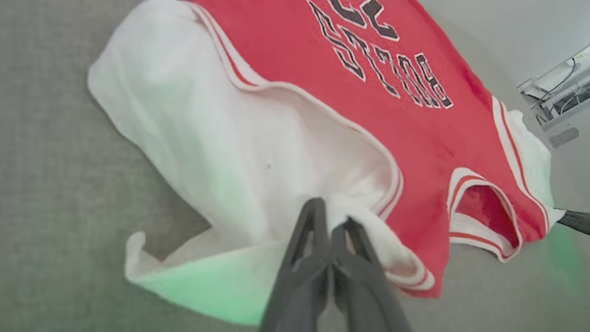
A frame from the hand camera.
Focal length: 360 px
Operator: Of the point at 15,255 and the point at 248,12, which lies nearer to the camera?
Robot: The point at 15,255.
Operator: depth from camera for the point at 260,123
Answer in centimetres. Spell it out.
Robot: Seventeen centimetres.
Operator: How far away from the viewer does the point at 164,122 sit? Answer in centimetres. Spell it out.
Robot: Sixteen centimetres.
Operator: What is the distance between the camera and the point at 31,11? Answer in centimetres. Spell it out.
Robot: Seventeen centimetres.
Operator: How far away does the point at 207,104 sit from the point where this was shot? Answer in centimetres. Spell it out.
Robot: Sixteen centimetres.
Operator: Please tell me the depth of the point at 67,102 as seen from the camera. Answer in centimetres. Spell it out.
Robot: Sixteen centimetres.
